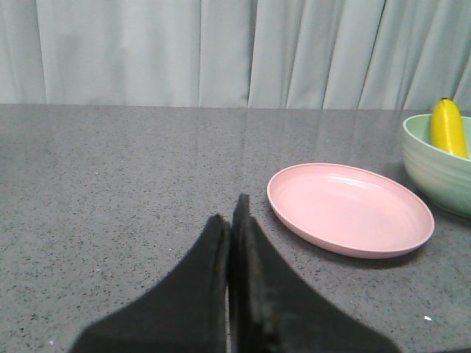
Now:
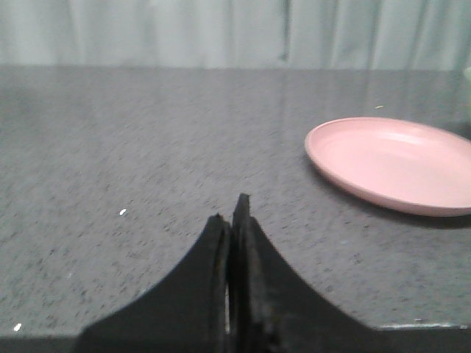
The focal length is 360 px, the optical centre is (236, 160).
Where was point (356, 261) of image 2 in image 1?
hidden
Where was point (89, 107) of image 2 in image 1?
[58, 152]
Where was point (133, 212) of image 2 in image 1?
[109, 265]
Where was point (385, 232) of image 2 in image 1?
[333, 275]
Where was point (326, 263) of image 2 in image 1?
hidden
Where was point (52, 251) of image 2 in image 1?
[35, 309]
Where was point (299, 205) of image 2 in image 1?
hidden
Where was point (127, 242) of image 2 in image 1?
[105, 297]
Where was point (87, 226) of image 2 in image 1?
[66, 282]
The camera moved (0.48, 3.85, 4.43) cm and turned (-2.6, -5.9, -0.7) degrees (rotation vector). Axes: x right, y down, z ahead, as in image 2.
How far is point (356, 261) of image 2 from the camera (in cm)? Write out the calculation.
In image 1: hidden, so can't triangulate
Depth by eye ≈ 28.2 cm
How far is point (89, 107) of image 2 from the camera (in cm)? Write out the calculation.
In image 1: (58, 152)
Lens distortion: small
Without the rotation = (58, 152) rotated by (2.6, 5.9, 0.7) degrees = (102, 134)
Disparity in y = 134 - 107 = 27 px
Pixels from centre = 134 - 160 = -26 px
Depth = (focal length · move down - pixels from centre · move ahead) / disparity = (360 · 3.85 - (-26) · 4.43) / 27 = (1386 - (-115.18)) / 27 = 1501.18 / 27 = 55.6 cm
